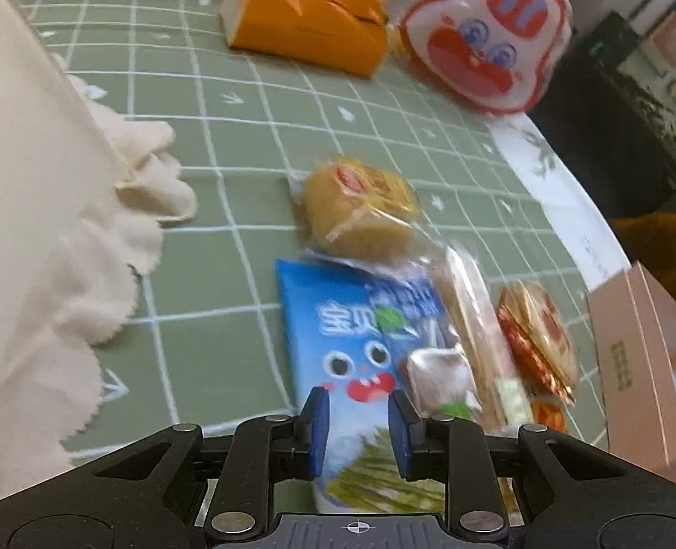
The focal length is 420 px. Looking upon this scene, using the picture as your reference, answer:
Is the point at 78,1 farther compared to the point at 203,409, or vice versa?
the point at 78,1

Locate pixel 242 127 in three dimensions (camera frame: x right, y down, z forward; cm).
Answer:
(-6.5, -10.0, 26.9)

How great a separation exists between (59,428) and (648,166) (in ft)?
7.306

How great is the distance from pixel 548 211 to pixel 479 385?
315mm

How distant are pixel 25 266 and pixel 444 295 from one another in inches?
8.11

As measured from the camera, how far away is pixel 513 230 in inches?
14.41

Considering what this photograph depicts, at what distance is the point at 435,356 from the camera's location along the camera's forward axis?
0.196 meters

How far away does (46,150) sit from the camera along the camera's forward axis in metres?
0.135

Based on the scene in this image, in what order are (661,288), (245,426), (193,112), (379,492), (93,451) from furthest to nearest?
1. (661,288)
2. (193,112)
3. (379,492)
4. (93,451)
5. (245,426)

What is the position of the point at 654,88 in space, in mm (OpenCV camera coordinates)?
(1663, -1032, 1612)

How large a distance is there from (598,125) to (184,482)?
2.335m

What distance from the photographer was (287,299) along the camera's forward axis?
0.643ft

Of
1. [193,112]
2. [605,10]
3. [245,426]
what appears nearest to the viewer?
[245,426]

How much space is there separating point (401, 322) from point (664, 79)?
2429 millimetres

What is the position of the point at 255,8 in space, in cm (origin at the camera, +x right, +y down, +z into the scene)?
(-7.1, -22.4, 29.8)

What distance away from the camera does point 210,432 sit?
0.513 ft

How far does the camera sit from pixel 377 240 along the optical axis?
8.44 inches

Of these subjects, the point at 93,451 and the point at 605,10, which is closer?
the point at 93,451

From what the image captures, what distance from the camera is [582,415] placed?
10.62 inches

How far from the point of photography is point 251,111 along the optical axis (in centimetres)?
28.4

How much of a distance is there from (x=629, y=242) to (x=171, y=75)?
854mm

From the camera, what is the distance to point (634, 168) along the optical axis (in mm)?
1639

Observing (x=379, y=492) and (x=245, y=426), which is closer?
(x=245, y=426)
